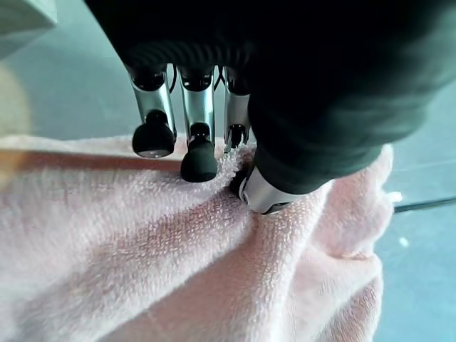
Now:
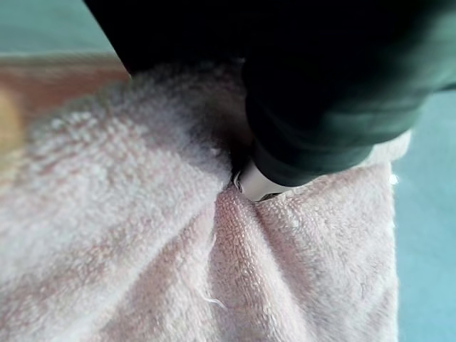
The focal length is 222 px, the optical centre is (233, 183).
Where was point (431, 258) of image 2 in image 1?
[416, 319]
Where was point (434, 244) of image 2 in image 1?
[418, 307]
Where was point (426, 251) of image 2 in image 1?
[411, 313]
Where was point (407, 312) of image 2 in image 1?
out of view
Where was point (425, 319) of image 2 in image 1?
out of view
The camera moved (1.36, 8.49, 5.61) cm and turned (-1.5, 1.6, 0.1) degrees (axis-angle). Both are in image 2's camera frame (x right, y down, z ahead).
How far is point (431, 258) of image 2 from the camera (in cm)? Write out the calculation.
Match in image 1: (416, 319)
Lens distortion: small
Corrected for the turn = (416, 319) rotated by (1.5, -1.6, -0.1) degrees = (403, 308)
Parallax in y = 308 - 258 = 50 px
Pixels from centre = 308 - 183 = 125 px
Depth = (focal length · move down - pixels from centre · move ahead) / parallax = (222 · 8.49 - 125 · 5.61) / 50 = (1884.78 - 701.25) / 50 = 1183.53 / 50 = 23.7 cm
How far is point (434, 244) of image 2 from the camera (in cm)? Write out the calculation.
Match in image 1: (418, 307)
Lens distortion: small
Corrected for the turn = (418, 307) rotated by (1.5, -1.6, -0.1) degrees = (405, 297)
Parallax in y = 297 - 244 = 53 px
Pixels from centre = 297 - 183 = 114 px
Depth = (focal length · move down - pixels from centre · move ahead) / parallax = (222 · 8.49 - 114 · 5.61) / 53 = (1884.78 - 639.54) / 53 = 1245.24 / 53 = 23.5 cm
